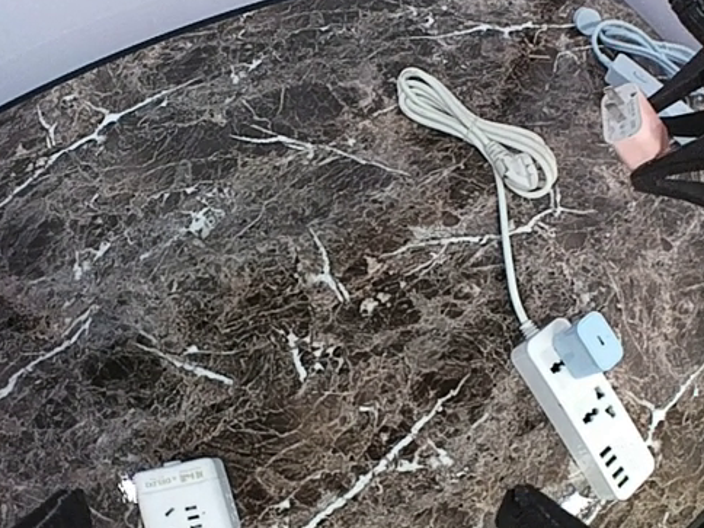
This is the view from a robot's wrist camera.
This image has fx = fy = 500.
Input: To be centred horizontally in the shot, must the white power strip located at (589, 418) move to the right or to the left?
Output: left
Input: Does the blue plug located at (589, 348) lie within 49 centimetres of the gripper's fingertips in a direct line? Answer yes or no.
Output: yes
